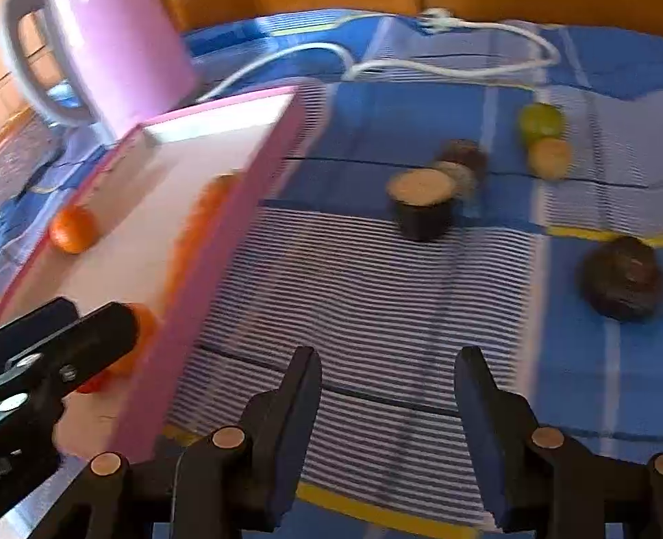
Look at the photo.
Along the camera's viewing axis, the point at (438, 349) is 6.7 inches out.
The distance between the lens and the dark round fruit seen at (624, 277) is 5.6 inches.
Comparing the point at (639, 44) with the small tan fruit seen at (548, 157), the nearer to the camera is the small tan fruit seen at (548, 157).
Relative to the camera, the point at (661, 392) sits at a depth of 4.8 inches.
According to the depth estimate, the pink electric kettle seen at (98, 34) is 12.8 inches from the camera.
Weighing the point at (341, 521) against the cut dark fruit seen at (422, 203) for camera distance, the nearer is the point at (341, 521).
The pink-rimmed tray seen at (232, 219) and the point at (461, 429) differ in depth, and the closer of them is the point at (461, 429).
